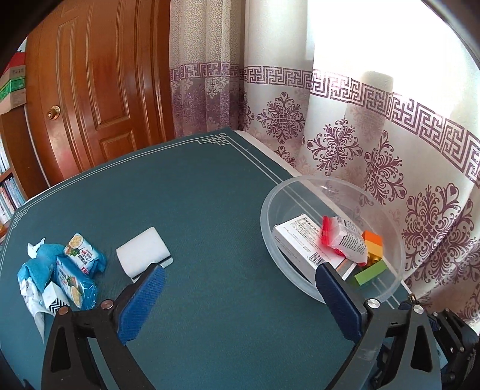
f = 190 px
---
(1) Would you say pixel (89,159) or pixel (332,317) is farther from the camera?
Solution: Pixel (89,159).
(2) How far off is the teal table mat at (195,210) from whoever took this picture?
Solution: 27.6cm.
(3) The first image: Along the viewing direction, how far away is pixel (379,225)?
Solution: 24.5cm.
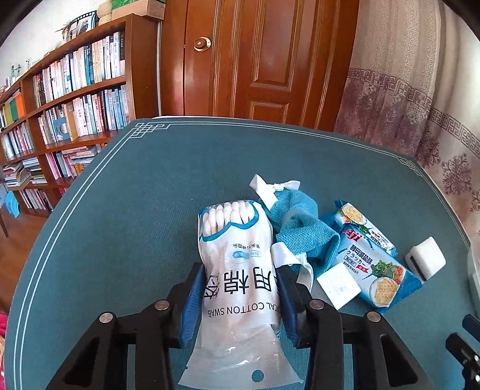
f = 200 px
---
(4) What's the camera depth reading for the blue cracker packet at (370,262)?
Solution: 13.5cm.
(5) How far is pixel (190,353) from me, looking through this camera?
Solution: 10.2cm.
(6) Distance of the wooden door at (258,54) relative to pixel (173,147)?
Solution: 67.9cm.
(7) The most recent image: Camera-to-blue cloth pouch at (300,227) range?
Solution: 14.2cm.
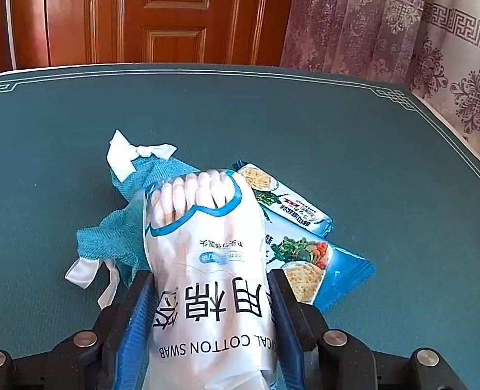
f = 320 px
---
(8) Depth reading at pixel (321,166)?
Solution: 30.4cm.
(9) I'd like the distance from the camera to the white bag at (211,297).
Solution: 9.7cm.
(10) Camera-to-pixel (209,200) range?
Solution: 11.9cm.
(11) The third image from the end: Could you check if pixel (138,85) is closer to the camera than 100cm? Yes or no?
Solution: Yes.
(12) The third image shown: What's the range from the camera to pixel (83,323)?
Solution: 15.6cm.
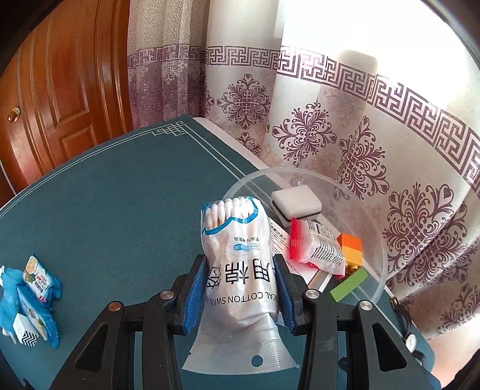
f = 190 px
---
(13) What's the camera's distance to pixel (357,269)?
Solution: 17.4cm.
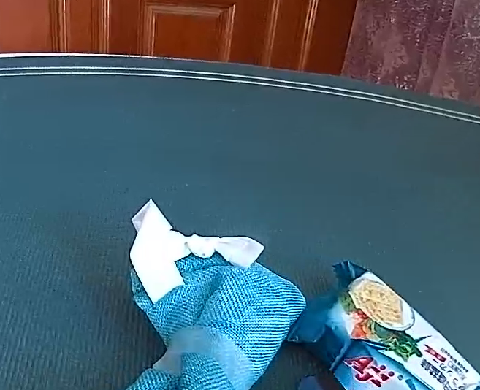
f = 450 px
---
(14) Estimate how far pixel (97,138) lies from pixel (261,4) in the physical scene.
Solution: 69.0cm.
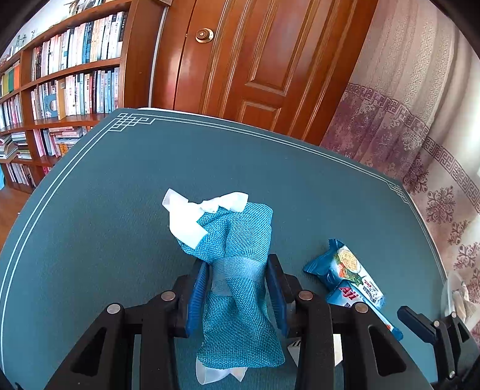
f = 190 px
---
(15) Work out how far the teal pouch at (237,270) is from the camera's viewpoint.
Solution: 9.1cm.
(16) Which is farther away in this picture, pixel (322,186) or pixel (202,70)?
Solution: Pixel (202,70).
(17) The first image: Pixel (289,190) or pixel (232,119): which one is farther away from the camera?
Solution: Pixel (232,119).
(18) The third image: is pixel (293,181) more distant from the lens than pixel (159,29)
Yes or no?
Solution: No.
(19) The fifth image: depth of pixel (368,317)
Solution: 17.7cm.
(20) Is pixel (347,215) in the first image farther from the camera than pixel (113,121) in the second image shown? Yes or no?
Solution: No.
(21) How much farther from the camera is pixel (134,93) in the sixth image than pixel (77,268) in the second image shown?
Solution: 44.5cm.
